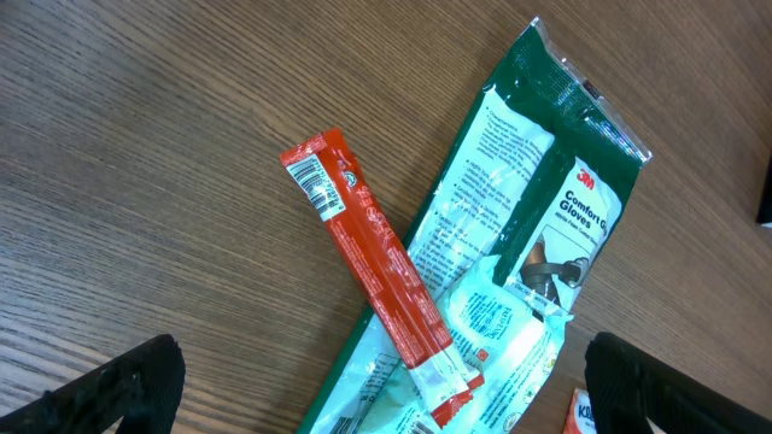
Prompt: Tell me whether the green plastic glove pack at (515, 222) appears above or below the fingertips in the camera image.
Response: In the camera image, the green plastic glove pack at (515, 222) is above the fingertips.

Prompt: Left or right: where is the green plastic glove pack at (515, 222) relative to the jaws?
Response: My answer: right.

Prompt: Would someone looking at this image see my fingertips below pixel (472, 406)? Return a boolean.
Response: False.

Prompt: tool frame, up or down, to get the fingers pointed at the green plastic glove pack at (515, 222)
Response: Shift down.

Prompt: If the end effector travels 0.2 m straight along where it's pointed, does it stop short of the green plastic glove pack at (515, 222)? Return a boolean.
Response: false

